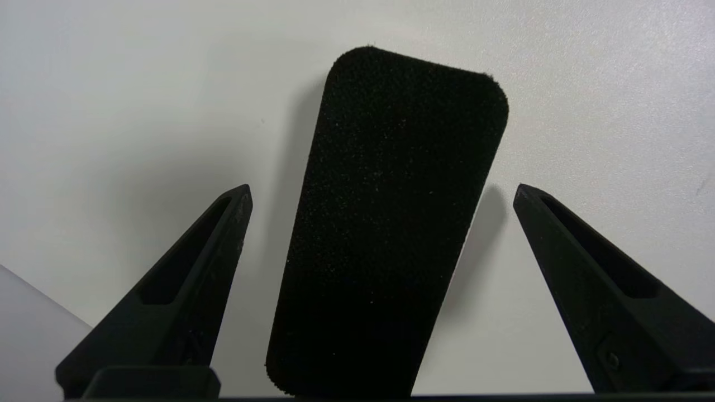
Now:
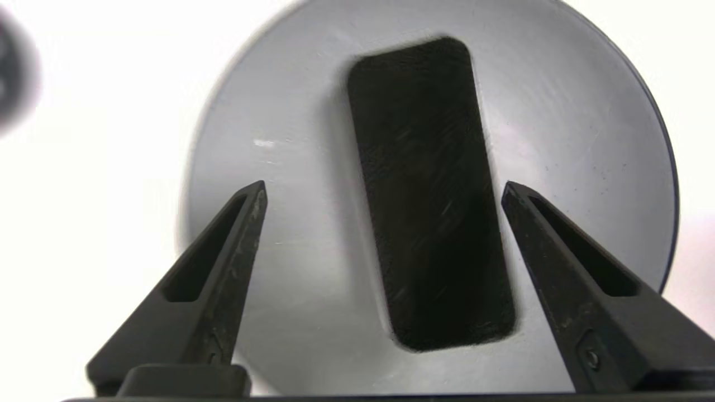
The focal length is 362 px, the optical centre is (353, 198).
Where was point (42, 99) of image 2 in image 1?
out of view
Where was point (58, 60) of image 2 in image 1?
out of view
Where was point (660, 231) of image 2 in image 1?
out of view
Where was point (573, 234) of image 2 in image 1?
on the gripper
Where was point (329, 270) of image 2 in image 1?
out of view
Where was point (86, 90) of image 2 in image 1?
out of view
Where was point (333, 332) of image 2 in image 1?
out of view
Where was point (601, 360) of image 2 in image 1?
on the gripper
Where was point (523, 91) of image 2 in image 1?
out of view
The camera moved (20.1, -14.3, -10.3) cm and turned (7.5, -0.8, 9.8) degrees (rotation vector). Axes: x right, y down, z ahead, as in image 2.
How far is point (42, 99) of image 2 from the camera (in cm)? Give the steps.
Same point in image 1: out of view, so can't triangulate
Depth by eye ≈ 22.4 cm
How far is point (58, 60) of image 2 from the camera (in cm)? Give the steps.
Same point in image 1: out of view, so can't triangulate
Depth by eye ≈ 21.8 cm
